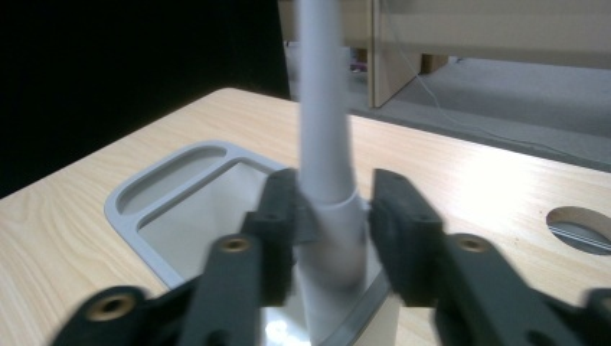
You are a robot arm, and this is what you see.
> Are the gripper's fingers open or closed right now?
They are closed around the object between them.
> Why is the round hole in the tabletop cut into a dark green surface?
The tabletop isn't dark green; it has a light wood look.
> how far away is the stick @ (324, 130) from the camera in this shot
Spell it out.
Eighty-two millimetres.
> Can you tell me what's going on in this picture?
A black two-fingered gripper holds a pale grey, rod-like object over a grey tray-like item on a light wood-look table.
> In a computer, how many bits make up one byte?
Eight bits
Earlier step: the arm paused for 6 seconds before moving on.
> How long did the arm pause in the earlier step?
6 seconds
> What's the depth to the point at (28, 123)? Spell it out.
Seven hundred thirty-eight millimetres.
